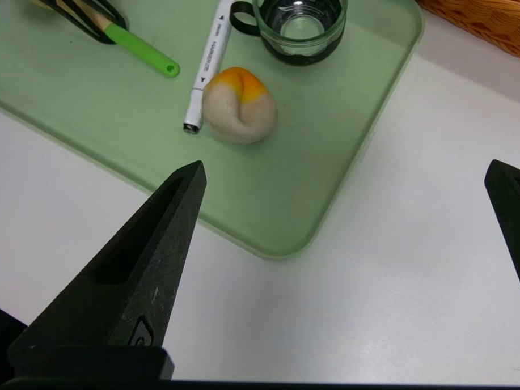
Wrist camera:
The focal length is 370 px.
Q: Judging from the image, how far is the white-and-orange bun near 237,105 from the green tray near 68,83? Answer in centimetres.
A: 17.6
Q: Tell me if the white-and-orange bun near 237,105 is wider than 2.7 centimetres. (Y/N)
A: Y
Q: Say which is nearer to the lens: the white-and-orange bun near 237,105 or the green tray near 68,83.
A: white-and-orange bun
